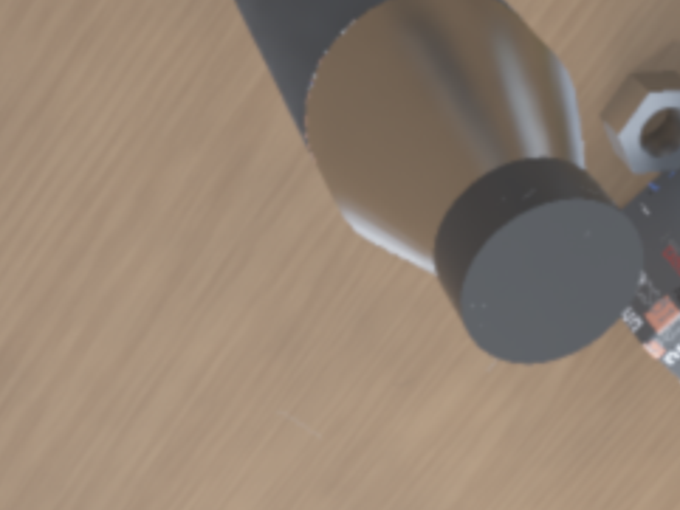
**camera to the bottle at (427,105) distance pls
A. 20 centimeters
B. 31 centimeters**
A.

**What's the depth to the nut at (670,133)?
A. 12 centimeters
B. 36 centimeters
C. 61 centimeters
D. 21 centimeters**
B.

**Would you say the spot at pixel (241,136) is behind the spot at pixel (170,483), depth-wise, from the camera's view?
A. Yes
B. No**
B.

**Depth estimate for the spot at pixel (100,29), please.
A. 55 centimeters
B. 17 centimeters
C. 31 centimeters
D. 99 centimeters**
C.

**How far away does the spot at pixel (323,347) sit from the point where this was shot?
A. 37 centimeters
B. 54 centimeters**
A.

